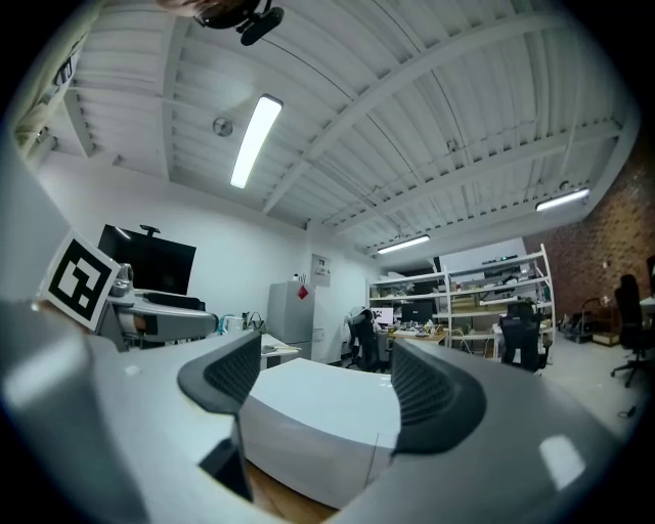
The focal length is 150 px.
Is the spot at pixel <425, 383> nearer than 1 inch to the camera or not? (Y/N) N.
